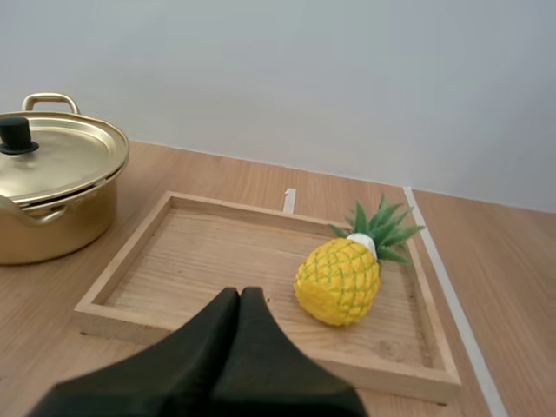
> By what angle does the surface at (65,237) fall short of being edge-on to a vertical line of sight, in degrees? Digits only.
11
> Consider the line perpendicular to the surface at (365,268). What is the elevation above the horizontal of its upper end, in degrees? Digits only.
55
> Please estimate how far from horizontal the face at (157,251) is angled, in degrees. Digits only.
1
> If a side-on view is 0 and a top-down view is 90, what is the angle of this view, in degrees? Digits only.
34
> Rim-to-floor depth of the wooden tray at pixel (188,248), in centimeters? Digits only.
1.6
